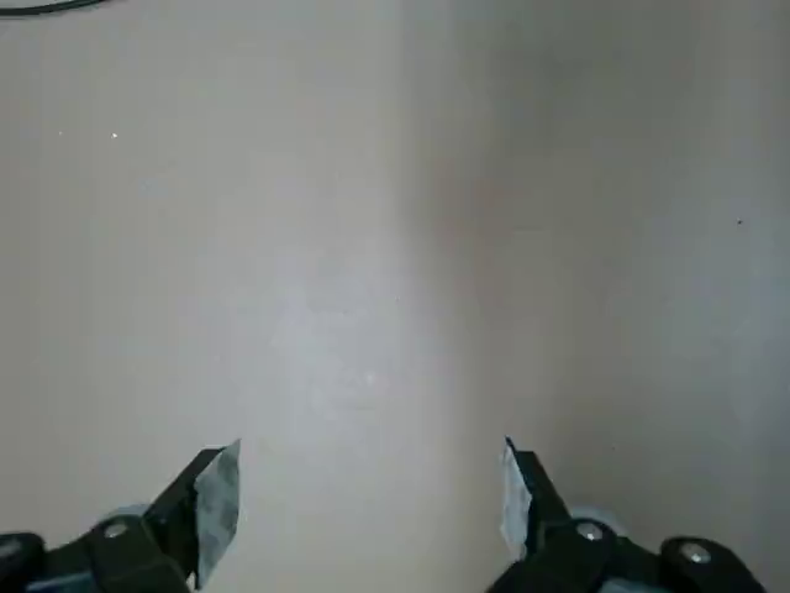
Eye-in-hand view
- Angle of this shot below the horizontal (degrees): 79
